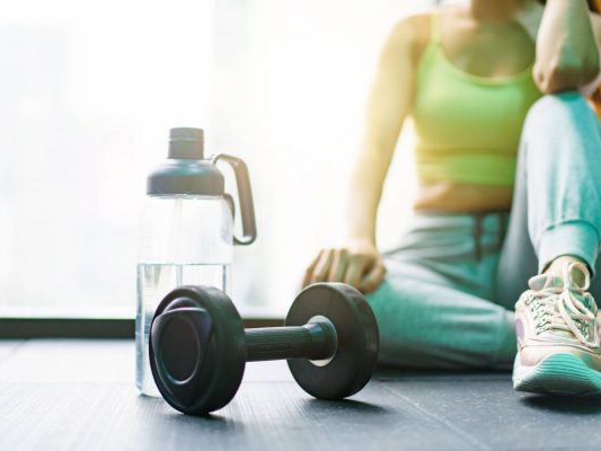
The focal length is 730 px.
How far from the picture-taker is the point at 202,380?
35.0 inches

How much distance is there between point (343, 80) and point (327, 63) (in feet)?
0.24

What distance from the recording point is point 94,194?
2.33m

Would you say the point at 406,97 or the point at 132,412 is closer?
the point at 132,412

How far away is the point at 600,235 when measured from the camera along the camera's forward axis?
1.21 meters

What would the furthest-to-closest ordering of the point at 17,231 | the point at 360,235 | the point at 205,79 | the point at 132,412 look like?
1. the point at 17,231
2. the point at 205,79
3. the point at 360,235
4. the point at 132,412

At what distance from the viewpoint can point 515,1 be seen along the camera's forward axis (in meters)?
1.75

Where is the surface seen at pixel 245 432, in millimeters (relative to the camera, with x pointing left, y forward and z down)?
(66, 871, 246)

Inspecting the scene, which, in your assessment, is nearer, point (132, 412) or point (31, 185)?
point (132, 412)

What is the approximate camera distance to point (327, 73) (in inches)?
87.7

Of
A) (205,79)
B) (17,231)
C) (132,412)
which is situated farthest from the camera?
(17,231)

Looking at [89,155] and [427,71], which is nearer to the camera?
[427,71]

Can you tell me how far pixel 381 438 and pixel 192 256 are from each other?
1.36 ft

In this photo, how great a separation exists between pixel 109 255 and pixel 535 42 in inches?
62.6

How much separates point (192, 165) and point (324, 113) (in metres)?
1.23

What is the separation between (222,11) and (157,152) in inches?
19.4

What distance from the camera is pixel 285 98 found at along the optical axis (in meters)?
2.22

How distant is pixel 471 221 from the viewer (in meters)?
1.64

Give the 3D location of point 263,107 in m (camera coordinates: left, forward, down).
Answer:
(0.11, 2.22, -0.36)

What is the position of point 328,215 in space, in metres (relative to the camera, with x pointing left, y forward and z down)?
(-0.09, 2.25, -0.03)

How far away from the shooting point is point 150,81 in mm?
2180

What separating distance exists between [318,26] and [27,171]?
1.05 meters

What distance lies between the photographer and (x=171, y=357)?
93 centimetres
